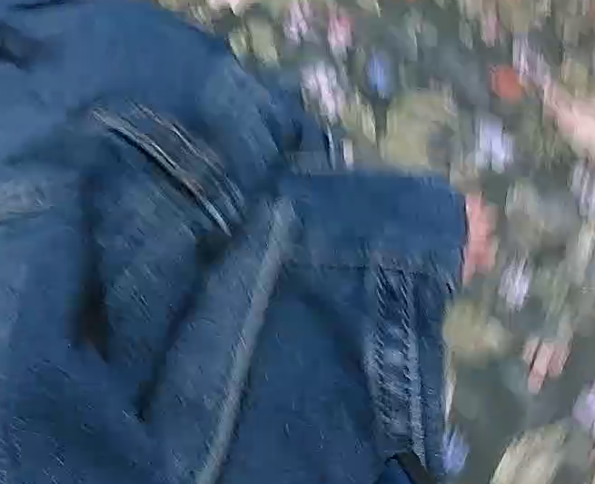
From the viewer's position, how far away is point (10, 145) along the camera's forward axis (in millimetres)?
163

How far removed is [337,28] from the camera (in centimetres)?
27.4

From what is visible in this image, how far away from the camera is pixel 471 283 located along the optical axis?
21.9 cm

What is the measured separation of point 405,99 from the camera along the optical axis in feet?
0.85

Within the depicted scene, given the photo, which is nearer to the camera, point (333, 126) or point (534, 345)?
point (534, 345)

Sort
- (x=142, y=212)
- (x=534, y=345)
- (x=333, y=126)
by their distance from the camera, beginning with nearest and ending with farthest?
(x=142, y=212), (x=534, y=345), (x=333, y=126)

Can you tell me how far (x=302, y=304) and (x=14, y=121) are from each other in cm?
11.6

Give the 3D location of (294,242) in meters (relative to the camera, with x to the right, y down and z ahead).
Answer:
(-0.001, 0.000, 0.159)

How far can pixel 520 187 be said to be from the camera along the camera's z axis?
238mm

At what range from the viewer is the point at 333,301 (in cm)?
15.4

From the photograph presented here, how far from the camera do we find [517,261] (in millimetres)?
222

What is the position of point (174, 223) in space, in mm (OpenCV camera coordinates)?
(-33, -5, 151)

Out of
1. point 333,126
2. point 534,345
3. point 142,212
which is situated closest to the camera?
point 142,212

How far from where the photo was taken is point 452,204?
0.591ft

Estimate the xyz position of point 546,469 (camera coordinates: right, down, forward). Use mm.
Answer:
(94, 78, 177)

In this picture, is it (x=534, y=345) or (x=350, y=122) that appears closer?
(x=534, y=345)

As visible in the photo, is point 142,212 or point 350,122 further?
point 350,122

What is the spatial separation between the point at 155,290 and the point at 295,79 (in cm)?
16.0

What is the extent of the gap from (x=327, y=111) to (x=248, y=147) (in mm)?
103

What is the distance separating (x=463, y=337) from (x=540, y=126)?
0.409ft

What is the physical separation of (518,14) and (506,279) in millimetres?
219

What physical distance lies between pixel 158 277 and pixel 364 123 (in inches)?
5.75

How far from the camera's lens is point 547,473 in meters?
0.18
